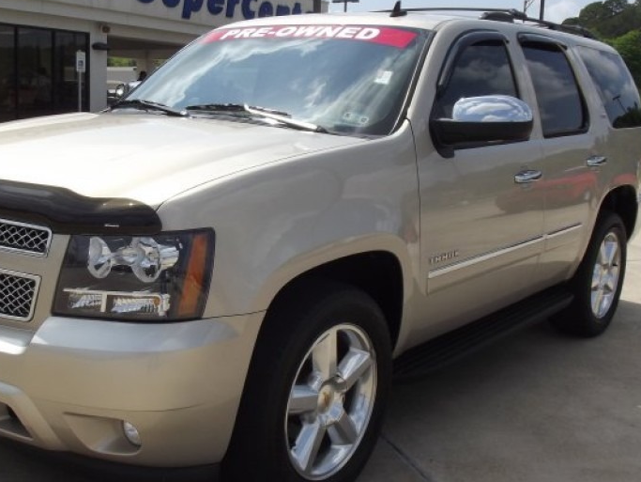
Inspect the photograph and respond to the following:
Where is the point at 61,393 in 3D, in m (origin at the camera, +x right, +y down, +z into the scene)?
(-0.77, 0.45, 2.32)

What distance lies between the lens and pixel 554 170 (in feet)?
14.2

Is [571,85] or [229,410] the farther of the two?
[571,85]

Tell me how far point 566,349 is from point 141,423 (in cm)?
356

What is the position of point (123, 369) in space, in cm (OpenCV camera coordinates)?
(-57, 37, 228)

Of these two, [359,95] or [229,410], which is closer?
[229,410]

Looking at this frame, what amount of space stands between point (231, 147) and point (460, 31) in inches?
60.7

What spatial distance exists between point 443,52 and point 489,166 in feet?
1.86

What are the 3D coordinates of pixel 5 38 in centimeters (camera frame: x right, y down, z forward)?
(-735, -473, 1793)

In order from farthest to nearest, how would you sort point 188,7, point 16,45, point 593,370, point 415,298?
point 188,7 → point 16,45 → point 593,370 → point 415,298

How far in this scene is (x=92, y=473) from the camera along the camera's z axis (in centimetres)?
249

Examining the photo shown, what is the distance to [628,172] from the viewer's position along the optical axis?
17.8 feet

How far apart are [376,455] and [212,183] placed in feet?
5.30

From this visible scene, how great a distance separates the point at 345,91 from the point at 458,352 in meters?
1.30

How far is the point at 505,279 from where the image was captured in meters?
4.06

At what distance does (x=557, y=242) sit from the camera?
4.50m

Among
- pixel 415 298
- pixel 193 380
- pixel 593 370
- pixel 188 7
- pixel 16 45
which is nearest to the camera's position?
pixel 193 380

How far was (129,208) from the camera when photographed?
232 cm

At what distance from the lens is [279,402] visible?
2.62 m

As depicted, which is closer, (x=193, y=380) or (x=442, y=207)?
(x=193, y=380)

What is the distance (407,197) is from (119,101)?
1824 mm

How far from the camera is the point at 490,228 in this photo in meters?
3.78

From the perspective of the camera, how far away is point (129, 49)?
2709cm
